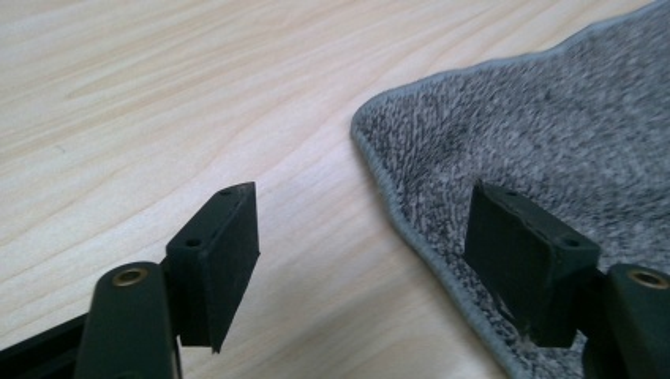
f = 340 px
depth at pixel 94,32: 17.1 centimeters
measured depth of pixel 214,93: 15.8 centimeters
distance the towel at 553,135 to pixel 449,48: 6.6 centimeters
